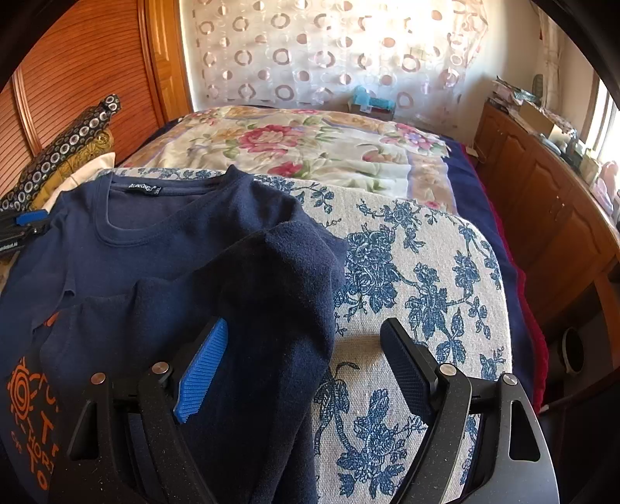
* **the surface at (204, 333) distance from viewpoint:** 9 cm
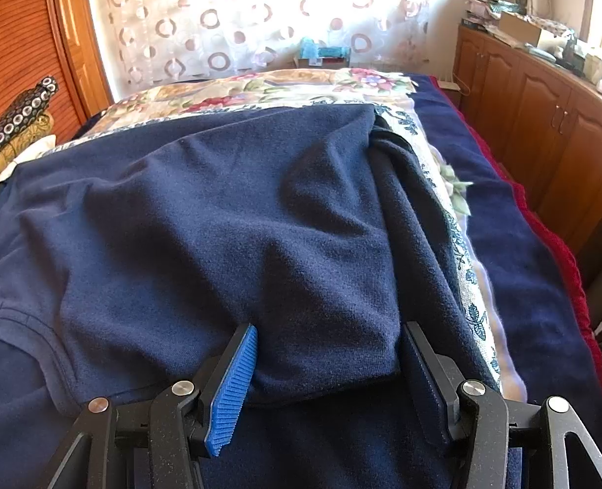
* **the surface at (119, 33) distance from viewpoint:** 143 cm
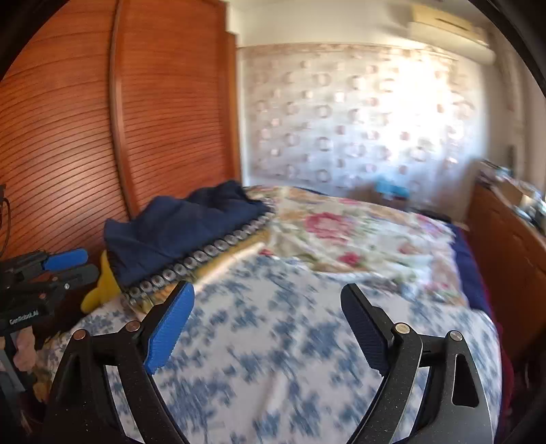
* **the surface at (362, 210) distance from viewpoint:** 114 cm
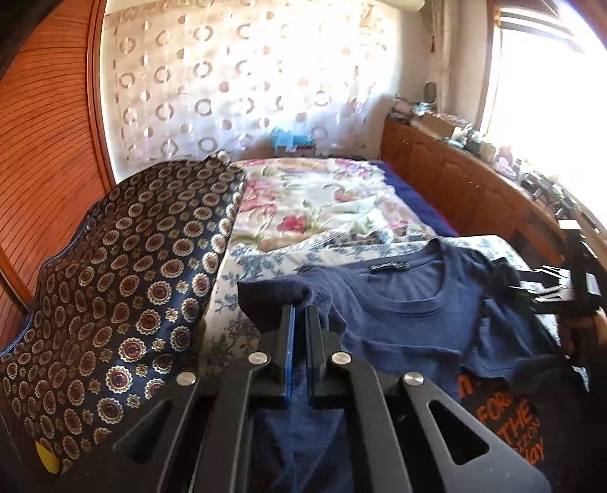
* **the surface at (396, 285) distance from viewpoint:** 24 cm
